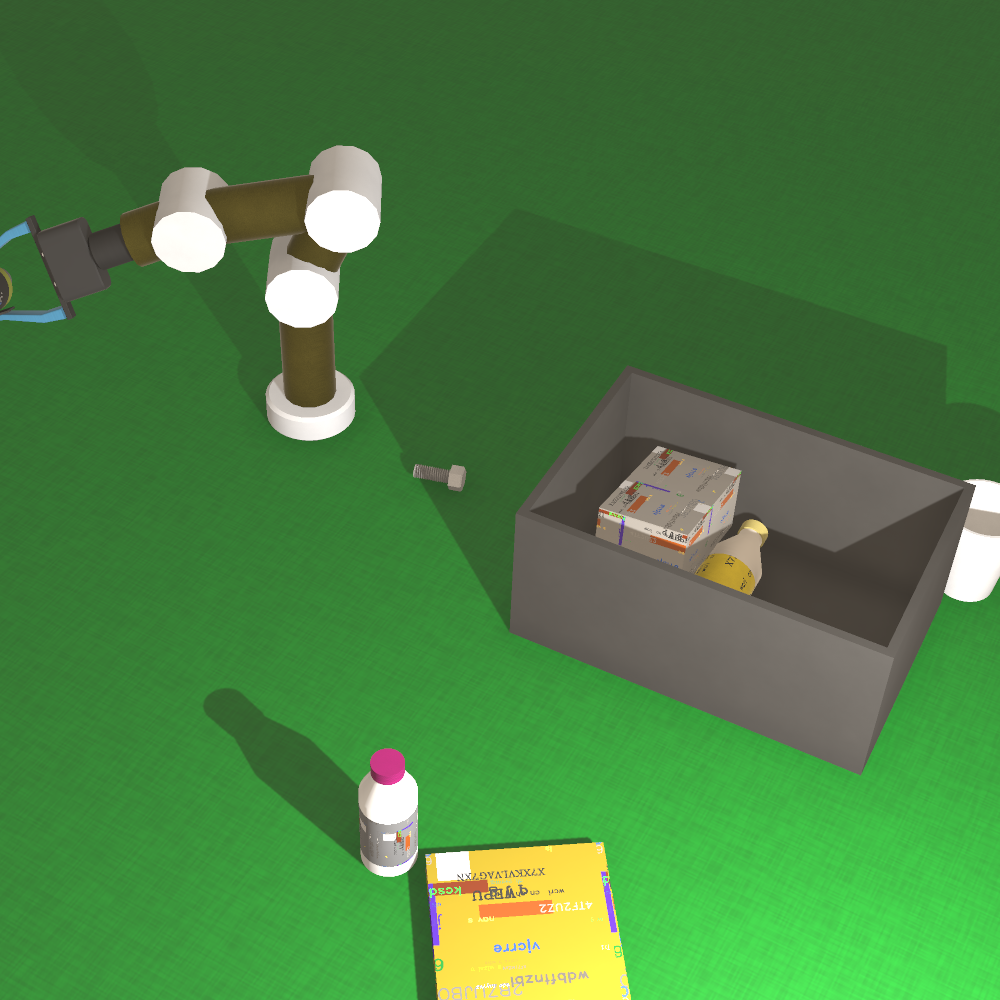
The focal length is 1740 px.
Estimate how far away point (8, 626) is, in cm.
177.8
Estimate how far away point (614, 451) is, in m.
1.883
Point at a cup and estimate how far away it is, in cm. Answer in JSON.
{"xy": [977, 549], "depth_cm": 178.0}
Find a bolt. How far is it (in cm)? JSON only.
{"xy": [443, 475], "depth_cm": 193.8}
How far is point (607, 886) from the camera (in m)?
1.548
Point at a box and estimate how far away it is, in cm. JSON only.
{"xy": [671, 508], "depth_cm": 174.3}
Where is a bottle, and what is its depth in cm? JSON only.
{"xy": [388, 815], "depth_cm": 151.1}
